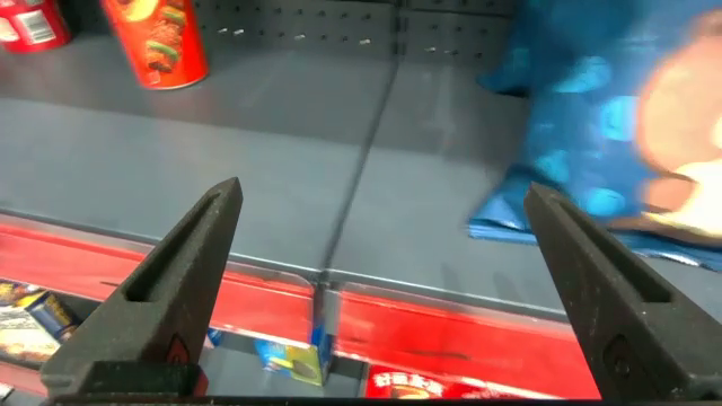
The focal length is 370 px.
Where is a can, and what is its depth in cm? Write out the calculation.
Position in the image: (153, 23)
Edge pixels: (124, 48), (198, 28)
Size in the image = sqrt((198 - 124)^2 + (48 - 28)^2) = 77 px
Real size: about 6.8 cm
Depth = focal length * real size / size in the image = 370 * 6.8 / 77 = 32.7 cm
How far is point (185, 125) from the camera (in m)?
0.313
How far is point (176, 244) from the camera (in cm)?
9.0
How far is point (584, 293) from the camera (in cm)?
8.9
